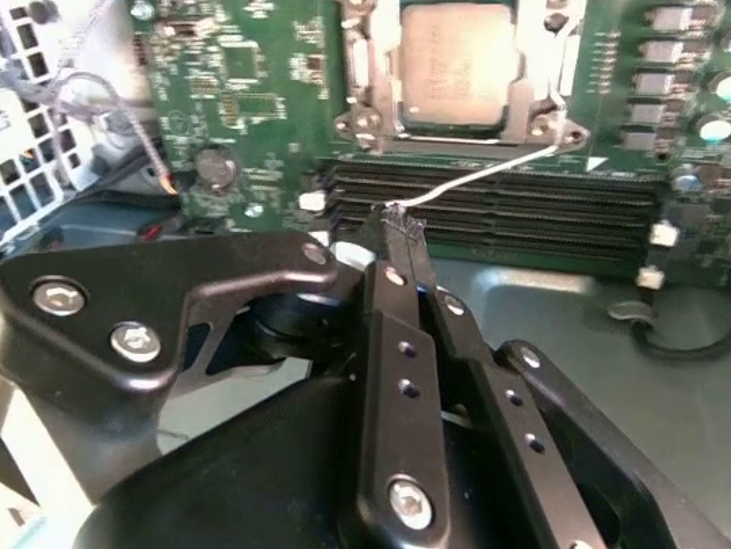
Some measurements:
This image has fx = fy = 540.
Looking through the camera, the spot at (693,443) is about 176 millimetres away.
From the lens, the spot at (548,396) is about 106 millimetres away.
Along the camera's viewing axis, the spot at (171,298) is 83 millimetres out.
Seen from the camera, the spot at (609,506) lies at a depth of 93 millimetres.
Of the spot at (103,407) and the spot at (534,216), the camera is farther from the spot at (534,216).
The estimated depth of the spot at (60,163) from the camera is 277 millimetres.
